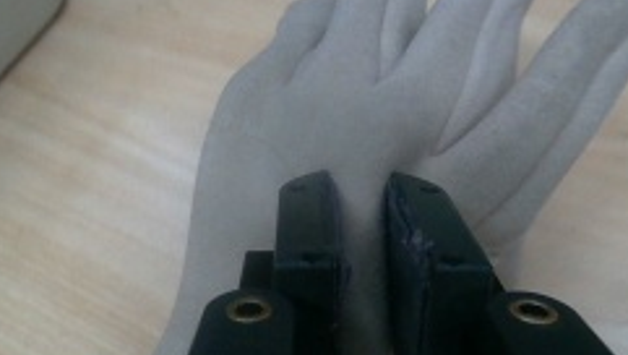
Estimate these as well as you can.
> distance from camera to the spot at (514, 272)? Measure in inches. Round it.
7
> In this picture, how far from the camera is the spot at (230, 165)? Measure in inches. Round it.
5
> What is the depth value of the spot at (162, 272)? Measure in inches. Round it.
7
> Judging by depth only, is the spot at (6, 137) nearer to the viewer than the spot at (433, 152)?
no
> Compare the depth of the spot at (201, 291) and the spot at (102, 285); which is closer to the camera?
spot at (201, 291)
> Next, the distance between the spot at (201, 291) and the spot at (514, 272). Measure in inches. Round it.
4
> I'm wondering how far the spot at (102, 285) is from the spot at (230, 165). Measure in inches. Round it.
3
